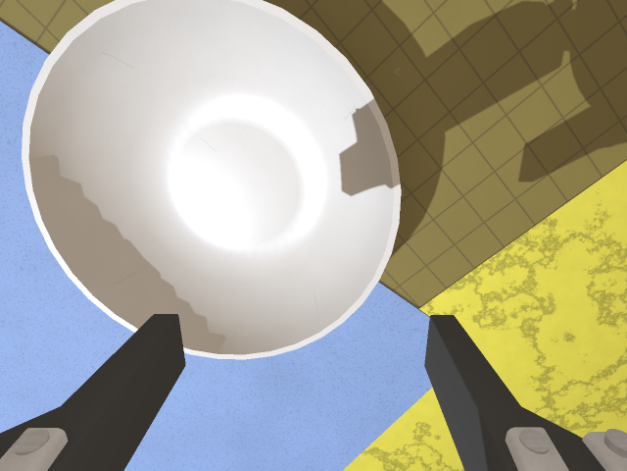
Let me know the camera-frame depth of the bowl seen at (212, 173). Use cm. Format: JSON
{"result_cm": 18.3}

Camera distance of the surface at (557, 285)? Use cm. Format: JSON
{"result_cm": 118.6}

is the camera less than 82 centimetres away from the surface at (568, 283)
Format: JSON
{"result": false}

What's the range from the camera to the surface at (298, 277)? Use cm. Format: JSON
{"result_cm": 19.0}

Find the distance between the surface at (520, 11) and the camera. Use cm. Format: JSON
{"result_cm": 15.0}

